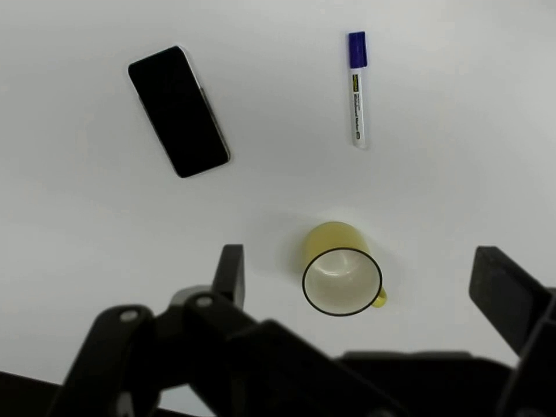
(1) Judge whether the cup at pixel [336, 237] lies more than 30 centimeters away from the camera. Write 1 for yes and 0 for no.
Solution: 1
(2) Depth reading at the spot at pixel [370, 153], in cm?
Solution: 53 centimeters
(3) What's the depth to the spot at pixel [376, 343], in cm?
Solution: 65 centimeters
(4) So how far is the cup at pixel [336, 237] from the spot at pixel [463, 119], in cm?
Solution: 21 centimeters
(5) I'd like the distance from the camera to the spot at pixel [231, 75]. (in cm)
Solution: 50 centimeters
(6) what is distance of the spot at pixel [177, 45] to the camera
(in cm)
Solution: 49 centimeters
(7) How far is the spot at pixel [52, 52] located from the spot at pixel [370, 153], in cm?
Solution: 39 centimeters
